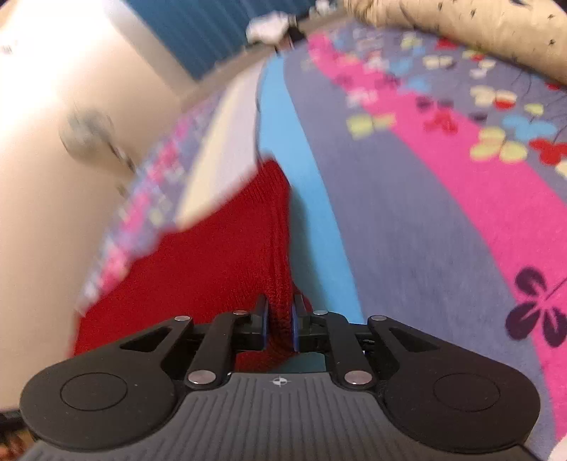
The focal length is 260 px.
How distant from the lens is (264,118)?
61.3cm

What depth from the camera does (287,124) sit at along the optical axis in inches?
20.36

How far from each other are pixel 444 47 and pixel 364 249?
0.608 m

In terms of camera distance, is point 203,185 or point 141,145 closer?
point 203,185

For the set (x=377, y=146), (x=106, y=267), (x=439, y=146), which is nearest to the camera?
(x=439, y=146)

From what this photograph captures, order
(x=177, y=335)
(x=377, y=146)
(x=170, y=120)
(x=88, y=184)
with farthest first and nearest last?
(x=170, y=120), (x=88, y=184), (x=377, y=146), (x=177, y=335)

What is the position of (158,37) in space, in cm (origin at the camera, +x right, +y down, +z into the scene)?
(-114.6, -187.4, 176.3)

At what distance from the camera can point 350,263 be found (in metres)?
0.238

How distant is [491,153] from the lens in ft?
0.710

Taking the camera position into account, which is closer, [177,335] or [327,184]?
[177,335]

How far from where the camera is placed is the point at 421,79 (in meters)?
0.389

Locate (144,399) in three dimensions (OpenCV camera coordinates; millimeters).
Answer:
(-30, 35, 45)

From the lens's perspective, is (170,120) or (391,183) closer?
(391,183)

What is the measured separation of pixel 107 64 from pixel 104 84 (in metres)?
0.168

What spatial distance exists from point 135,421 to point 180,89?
2281 millimetres

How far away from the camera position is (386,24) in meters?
0.675

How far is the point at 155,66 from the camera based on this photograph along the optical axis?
1558 millimetres

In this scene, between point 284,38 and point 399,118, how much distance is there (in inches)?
63.42

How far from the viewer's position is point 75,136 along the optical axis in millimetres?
1389

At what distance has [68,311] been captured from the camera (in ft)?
3.722

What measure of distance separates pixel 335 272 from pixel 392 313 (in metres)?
0.069

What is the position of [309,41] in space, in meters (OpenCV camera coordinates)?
(0.147, -1.016, 1.096)

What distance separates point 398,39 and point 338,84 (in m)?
0.327
